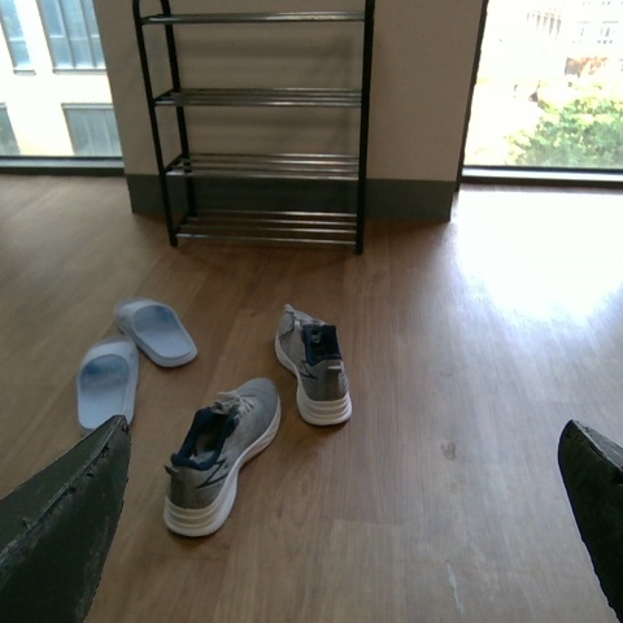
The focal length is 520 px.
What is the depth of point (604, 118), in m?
1.86
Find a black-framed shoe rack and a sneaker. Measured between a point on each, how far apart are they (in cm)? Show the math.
Black-framed shoe rack: pixel (338, 226), depth ~ 152.5 cm
Sneaker: pixel (238, 427), depth ~ 71.6 cm
Offset across the image ~ 46.3 cm
Depth offset = 152.5 - 71.6 = 80.9 cm
Straight-line distance = sqrt(offset across the image**2 + depth offset**2) = sqrt(46.3**2 + 80.9**2) = 93.2 cm
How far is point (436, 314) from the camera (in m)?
1.11
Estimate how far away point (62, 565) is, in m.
0.08
